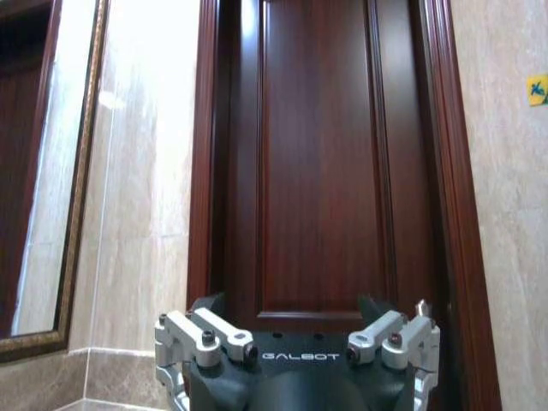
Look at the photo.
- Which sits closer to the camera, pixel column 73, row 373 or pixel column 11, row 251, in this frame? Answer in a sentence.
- In this photo, of pixel column 73, row 373 and pixel column 11, row 251, the one closer to the camera is pixel column 73, row 373.
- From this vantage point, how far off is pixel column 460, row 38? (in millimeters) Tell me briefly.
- The depth of pixel column 460, row 38 is 819 mm.
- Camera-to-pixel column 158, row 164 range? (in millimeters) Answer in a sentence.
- Along the camera's viewing axis, pixel column 158, row 164 is 1007 mm out.
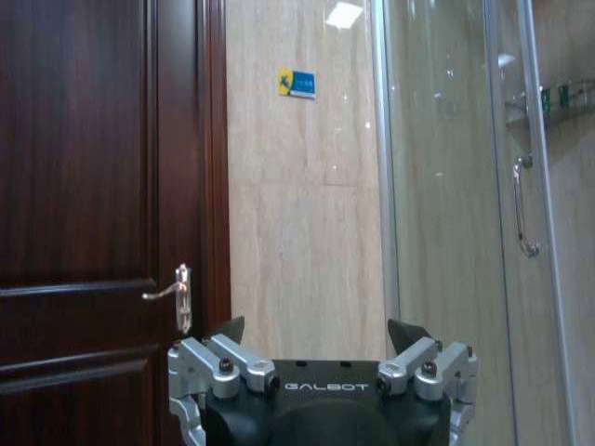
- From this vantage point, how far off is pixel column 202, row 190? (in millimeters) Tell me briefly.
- The depth of pixel column 202, row 190 is 882 mm.
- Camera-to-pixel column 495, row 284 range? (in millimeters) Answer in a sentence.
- Along the camera's viewing axis, pixel column 495, row 284 is 680 mm out.
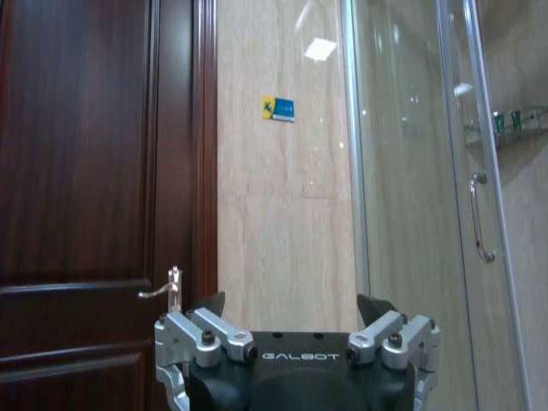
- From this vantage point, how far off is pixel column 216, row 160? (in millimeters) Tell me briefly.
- The depth of pixel column 216, row 160 is 907 mm.
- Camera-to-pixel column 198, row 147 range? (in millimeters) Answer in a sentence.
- Along the camera's viewing axis, pixel column 198, row 147 is 909 mm out.
